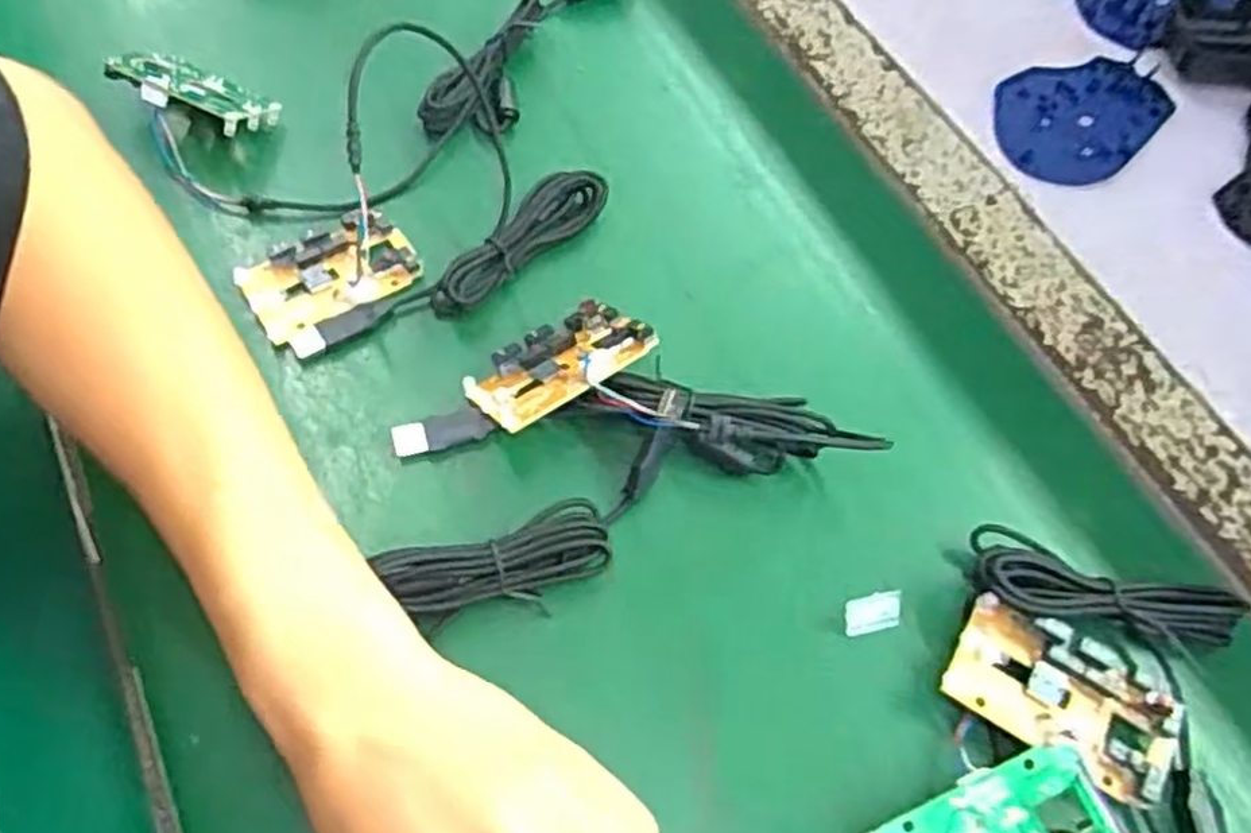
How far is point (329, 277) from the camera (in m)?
0.423
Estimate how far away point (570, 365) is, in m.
0.390
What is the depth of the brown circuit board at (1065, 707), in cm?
34.1
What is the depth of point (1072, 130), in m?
0.492
